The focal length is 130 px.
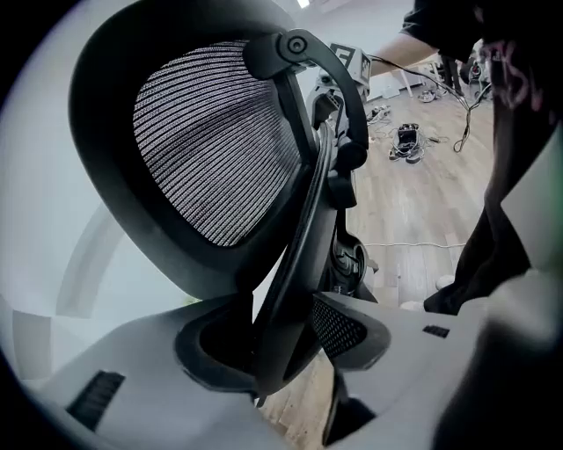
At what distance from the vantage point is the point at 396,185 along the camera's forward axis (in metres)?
1.060

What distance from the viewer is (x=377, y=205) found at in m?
1.107

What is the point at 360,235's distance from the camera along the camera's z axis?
1.077 meters

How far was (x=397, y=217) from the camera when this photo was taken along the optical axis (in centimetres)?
92.2

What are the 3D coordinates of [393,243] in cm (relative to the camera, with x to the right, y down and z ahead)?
(86.9, 14.1, 85.3)

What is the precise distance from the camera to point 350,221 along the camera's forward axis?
48.01 inches

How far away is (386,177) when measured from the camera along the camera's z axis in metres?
1.177

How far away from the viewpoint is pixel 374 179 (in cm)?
127.6

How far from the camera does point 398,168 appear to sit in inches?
44.06

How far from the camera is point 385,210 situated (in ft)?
3.371

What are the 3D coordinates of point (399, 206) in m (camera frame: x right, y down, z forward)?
(1.044, -0.168, 0.947)

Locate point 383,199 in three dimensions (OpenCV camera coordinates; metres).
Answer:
(0.981, -0.242, 1.086)
